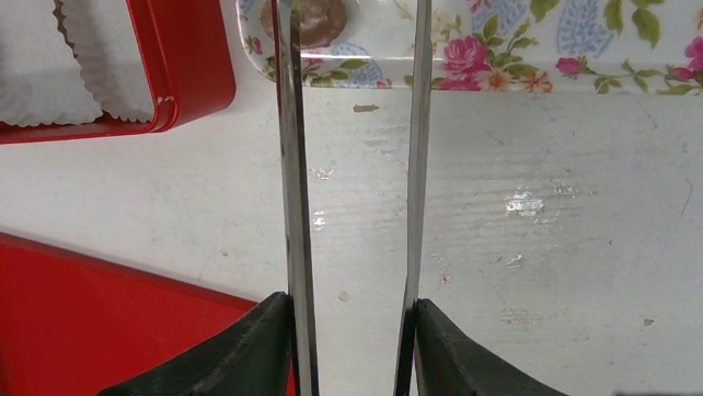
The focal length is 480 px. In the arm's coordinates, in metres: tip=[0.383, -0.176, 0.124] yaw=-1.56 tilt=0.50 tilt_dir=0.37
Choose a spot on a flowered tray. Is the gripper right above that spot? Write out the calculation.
Flowered tray: pixel (669, 38)
Spot straight below the gripper: (401, 199)
Offset right in the picture ≈ 0.110 m
Offset up in the picture ≈ 0.078 m
Picture right, in the arm's axes = (cos(yaw), sin(yaw)) = (cos(-1.56), sin(-1.56)) = (0.011, -1.000)
Picture up, in the arm's axes = (-sin(yaw), cos(yaw)) = (1.000, 0.011)
Move = offset right × picture right + offset up × picture up = 0.110 × (0.011, -1.000) + 0.078 × (1.000, 0.011) = (0.079, -0.109) m
New position = tip + move = (0.383, -0.176) + (0.079, -0.109) = (0.462, -0.285) m
Length of the move = √(0.079² + (-0.109)²) = 0.135 m
Lined up (within 0.02 m)? 0.135 ≥ 0.02, so no
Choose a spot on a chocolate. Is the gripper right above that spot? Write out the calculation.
Chocolate: pixel (321, 8)
Spot straight below the gripper: (401, 199)
Offset right in the picture ≈ -0.033 m
Offset up in the picture ≈ 0.088 m
Picture right, in the arm's axes = (cos(yaw), sin(yaw)) = (cos(-1.56), sin(-1.56)) = (0.011, -1.000)
Picture up, in the arm's axes = (-sin(yaw), cos(yaw)) = (1.000, 0.011)
Move = offset right × picture right + offset up × picture up = -0.033 × (0.011, -1.000) + 0.088 × (1.000, 0.011) = (0.088, 0.034) m
New position = tip + move = (0.383, -0.176) + (0.088, 0.034) = (0.471, -0.142) m
Length of the move = √(0.088² + 0.034²) = 0.094 m
Lined up (within 0.02 m)? 0.094 ≥ 0.02, so no
